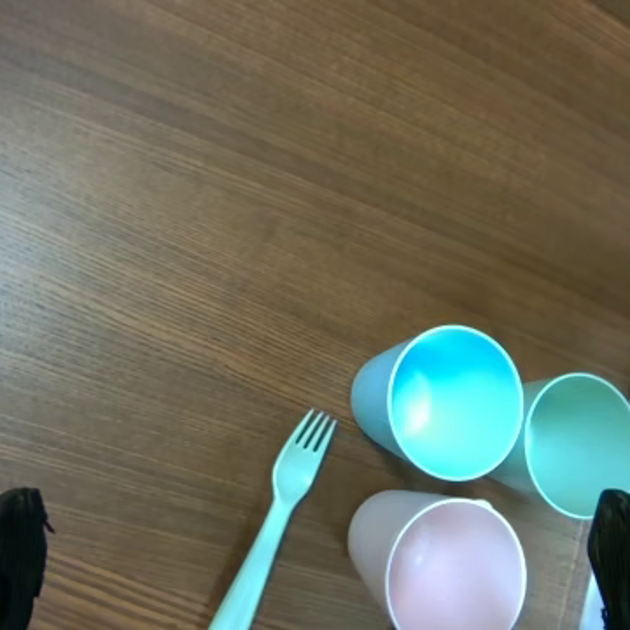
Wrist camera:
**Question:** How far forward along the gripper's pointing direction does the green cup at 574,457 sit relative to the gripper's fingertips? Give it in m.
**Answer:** 0.194 meters

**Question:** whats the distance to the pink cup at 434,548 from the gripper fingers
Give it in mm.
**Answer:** 222 millimeters

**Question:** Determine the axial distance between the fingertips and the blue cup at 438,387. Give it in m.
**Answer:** 0.226 meters

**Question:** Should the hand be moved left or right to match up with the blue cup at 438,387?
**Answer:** right

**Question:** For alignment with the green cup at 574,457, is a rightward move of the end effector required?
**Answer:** yes

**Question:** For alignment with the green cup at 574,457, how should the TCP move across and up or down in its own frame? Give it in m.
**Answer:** right: 0.150 meters / down: 0.150 meters

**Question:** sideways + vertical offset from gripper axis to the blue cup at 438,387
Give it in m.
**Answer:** right: 0.072 meters / down: 0.122 meters

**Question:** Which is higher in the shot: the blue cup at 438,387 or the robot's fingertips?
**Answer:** the blue cup at 438,387

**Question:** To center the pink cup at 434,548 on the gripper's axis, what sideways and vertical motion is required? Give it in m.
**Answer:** right: 0.059 meters / down: 0.164 meters

